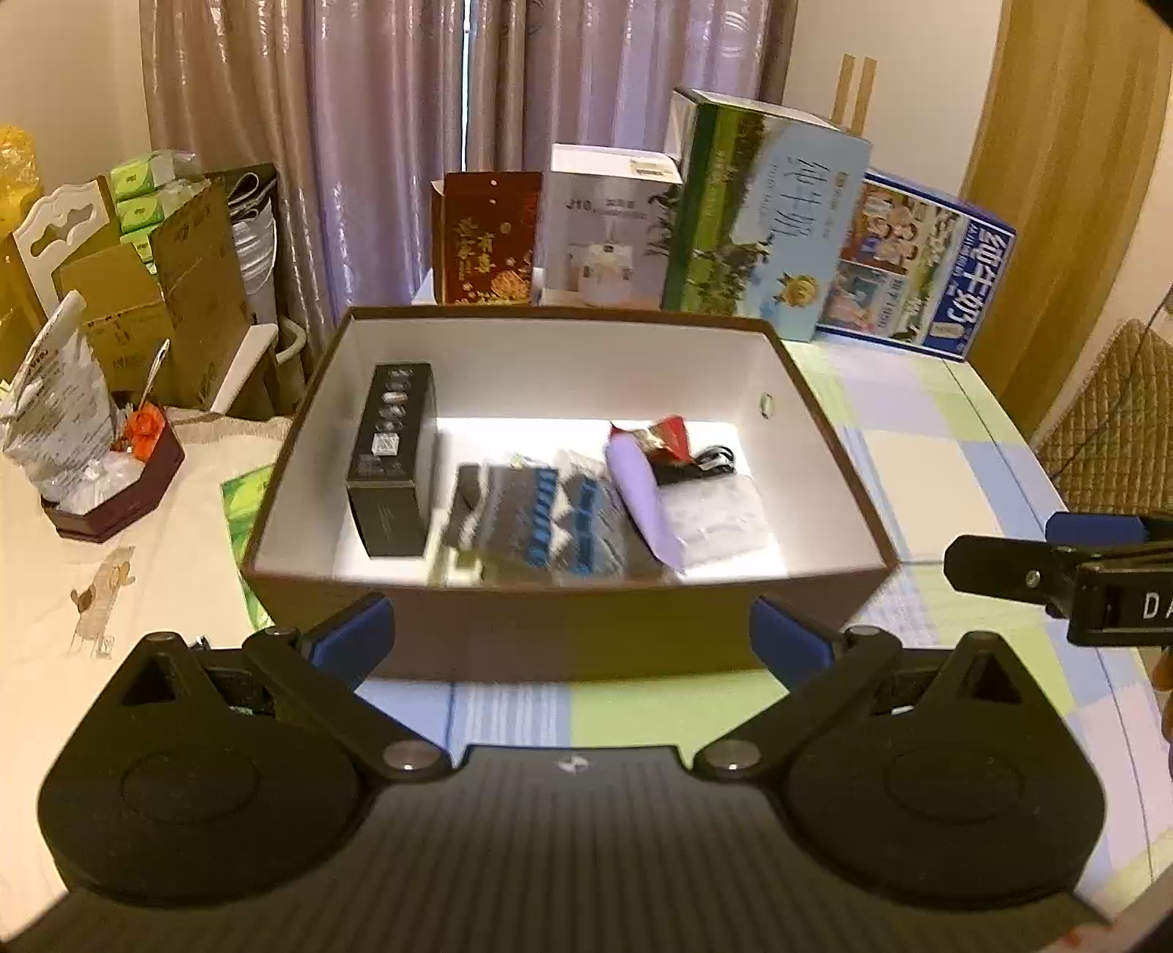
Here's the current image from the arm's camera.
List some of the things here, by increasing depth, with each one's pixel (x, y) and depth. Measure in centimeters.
black box: [388, 479]; 31.6 cm
purple object: [627, 463]; 38.6 cm
clear plastic bag: [713, 520]; 38.9 cm
red snack packet: [666, 441]; 43.0 cm
open cardboard box: [531, 381]; 44.9 cm
blue milk carton box: [758, 224]; 52.0 cm
white product box: [605, 225]; 52.4 cm
blue milk carton box: [920, 269]; 57.3 cm
red snack packet: [144, 427]; 73.2 cm
open cardboard box: [197, 300]; 87.4 cm

